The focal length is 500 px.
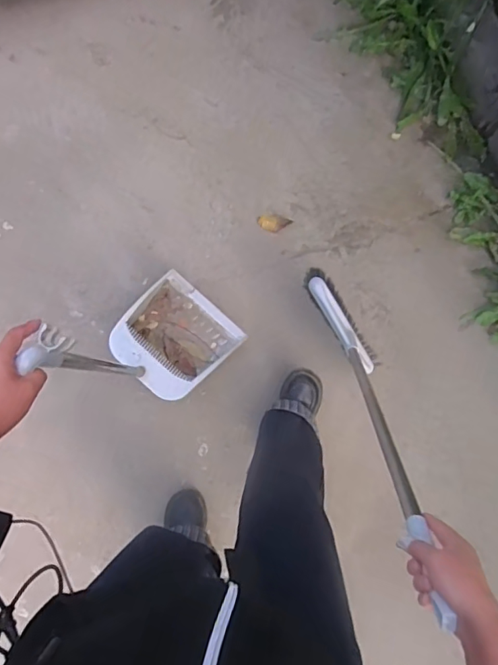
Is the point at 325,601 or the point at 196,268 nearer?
the point at 325,601

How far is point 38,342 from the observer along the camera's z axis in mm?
550

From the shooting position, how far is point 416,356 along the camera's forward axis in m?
1.441

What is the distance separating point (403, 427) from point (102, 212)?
1.055 meters

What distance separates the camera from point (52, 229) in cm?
142.4

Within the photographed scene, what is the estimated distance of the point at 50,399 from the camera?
1.359 m

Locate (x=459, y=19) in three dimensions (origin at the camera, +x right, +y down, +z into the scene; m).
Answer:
(0.604, -0.898, 1.460)

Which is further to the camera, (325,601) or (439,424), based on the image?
(439,424)

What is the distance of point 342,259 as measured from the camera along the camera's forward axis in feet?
4.868

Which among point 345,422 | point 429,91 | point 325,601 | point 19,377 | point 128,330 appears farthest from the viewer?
point 429,91

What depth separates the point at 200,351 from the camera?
4.430ft

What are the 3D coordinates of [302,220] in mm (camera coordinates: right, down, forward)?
(155, -328, 1471)

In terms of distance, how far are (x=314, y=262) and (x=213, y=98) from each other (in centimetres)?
58.5

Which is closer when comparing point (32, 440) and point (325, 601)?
point (325, 601)

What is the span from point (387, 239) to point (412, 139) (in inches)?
13.29

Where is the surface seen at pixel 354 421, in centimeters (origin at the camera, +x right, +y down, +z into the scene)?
(29.4, 24.8, 140.3)

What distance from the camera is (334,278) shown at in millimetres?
1471

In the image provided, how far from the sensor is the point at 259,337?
56.26 inches

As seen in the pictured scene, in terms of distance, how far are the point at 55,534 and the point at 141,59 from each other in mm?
1387

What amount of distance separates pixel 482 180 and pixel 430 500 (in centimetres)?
98.1

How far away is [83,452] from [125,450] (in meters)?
0.111

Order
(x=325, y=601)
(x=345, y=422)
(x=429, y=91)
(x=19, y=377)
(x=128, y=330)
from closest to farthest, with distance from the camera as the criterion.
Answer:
1. (x=19, y=377)
2. (x=325, y=601)
3. (x=128, y=330)
4. (x=345, y=422)
5. (x=429, y=91)

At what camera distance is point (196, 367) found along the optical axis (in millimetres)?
1338
